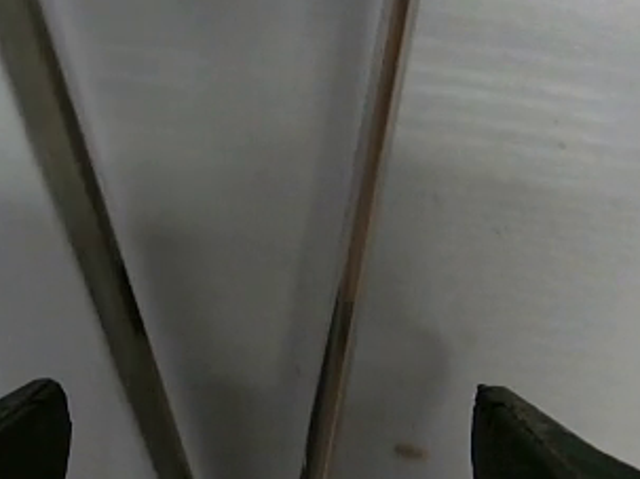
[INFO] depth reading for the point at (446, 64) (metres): 0.15
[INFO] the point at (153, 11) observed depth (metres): 0.14
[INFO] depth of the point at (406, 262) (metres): 0.16
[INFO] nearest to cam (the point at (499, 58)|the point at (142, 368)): point at (499, 58)
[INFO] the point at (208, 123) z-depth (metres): 0.15
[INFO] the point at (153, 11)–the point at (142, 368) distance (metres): 0.07
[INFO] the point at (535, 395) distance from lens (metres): 0.17
